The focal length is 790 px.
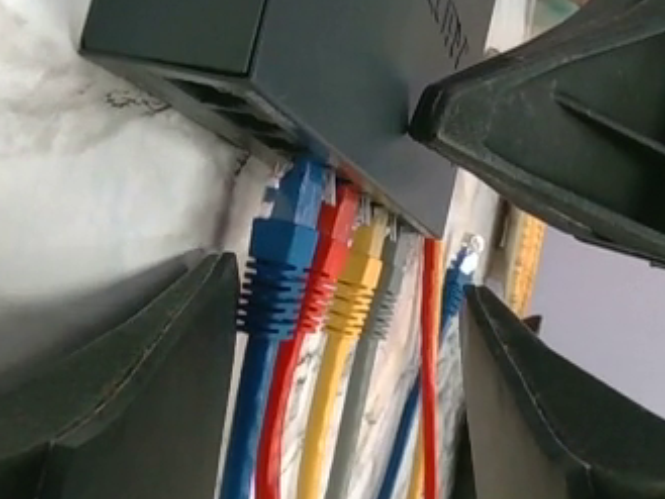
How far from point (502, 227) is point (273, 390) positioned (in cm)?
49.0

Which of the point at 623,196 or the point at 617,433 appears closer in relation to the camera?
the point at 617,433

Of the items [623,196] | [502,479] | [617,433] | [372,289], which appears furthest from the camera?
[372,289]

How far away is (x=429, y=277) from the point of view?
34.9cm

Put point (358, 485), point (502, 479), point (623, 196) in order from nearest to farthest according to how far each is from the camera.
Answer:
point (502, 479) < point (623, 196) < point (358, 485)

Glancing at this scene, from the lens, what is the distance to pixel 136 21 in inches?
4.06

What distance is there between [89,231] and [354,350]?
0.446ft

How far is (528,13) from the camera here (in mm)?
539

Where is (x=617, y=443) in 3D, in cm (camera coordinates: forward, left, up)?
(7.6, -2.8, -1.9)

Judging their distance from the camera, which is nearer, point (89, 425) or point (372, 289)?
point (89, 425)

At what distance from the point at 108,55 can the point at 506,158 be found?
0.336 feet

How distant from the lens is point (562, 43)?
187 millimetres

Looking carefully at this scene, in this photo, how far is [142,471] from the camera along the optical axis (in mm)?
93

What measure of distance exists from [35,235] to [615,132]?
14.2 cm

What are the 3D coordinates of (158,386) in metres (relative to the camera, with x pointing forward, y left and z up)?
(0.099, 0.021, -0.016)

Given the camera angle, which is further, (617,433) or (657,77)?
(657,77)

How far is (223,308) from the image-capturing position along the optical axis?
13.9cm

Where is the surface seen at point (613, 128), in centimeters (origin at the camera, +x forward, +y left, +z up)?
(19.1, -7.0, 3.0)

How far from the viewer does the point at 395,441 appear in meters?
0.371

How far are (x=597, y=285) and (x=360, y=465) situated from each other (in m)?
0.517

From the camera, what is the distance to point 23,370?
0.110 m

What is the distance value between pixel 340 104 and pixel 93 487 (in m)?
0.077

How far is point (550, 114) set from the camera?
0.604 feet
